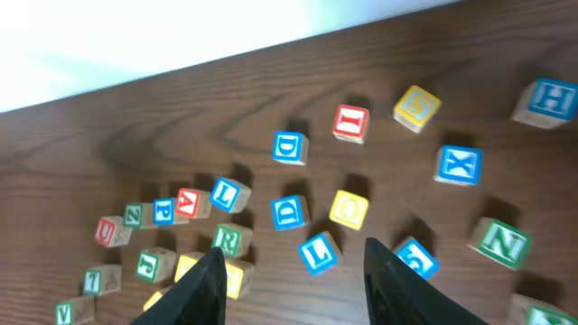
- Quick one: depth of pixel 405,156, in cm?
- Approximately 29.6cm.
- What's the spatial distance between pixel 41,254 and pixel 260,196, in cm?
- Approximately 37.0cm.
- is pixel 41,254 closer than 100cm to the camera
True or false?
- True.
